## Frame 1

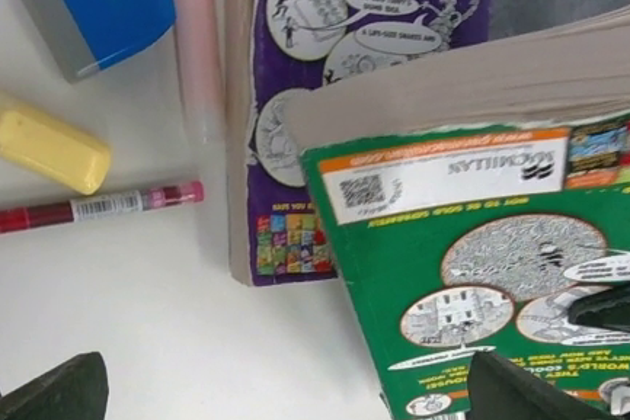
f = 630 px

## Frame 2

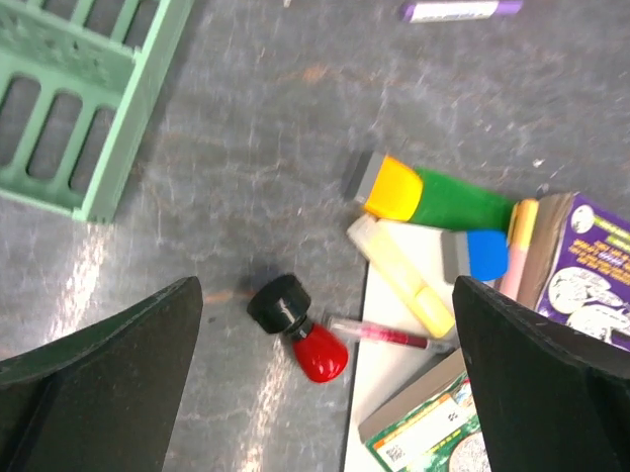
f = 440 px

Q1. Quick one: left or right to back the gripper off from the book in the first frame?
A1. left

